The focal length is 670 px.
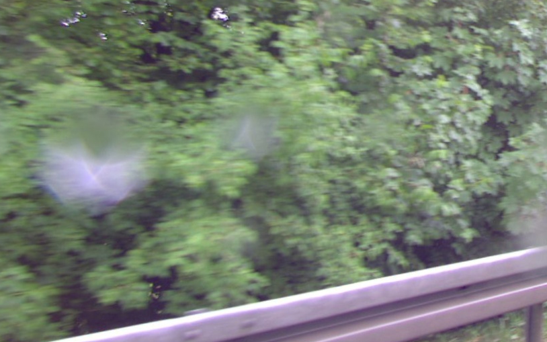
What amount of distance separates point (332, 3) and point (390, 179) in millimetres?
2496

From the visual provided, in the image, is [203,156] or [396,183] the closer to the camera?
[203,156]

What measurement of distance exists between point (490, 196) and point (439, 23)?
5.14 ft

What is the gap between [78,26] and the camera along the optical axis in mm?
6195

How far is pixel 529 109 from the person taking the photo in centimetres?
580

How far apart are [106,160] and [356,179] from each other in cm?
140

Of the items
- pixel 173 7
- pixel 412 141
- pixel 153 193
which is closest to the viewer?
pixel 153 193

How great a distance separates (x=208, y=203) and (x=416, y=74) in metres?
2.20

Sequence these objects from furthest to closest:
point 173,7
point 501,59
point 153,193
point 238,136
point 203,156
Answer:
point 173,7, point 501,59, point 153,193, point 238,136, point 203,156

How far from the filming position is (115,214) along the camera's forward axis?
165 inches

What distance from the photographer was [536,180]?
4.34m

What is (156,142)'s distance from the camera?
12.7ft

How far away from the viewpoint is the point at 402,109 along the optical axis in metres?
4.88

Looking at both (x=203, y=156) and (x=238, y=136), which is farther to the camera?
(x=238, y=136)

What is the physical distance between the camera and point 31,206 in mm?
4168

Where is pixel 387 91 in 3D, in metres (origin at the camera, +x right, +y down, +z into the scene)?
(0.85, -0.57, 4.92)

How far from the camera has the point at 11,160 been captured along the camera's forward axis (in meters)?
3.53

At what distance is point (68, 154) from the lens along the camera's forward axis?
3.67 metres

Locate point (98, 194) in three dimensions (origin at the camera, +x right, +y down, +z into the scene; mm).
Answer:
(-1013, 125, 4303)

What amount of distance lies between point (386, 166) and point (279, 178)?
989 mm

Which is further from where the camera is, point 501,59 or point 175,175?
point 501,59

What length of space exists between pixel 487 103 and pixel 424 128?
1.52 m

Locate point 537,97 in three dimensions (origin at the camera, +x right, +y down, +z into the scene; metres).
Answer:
(2.41, -0.65, 5.81)
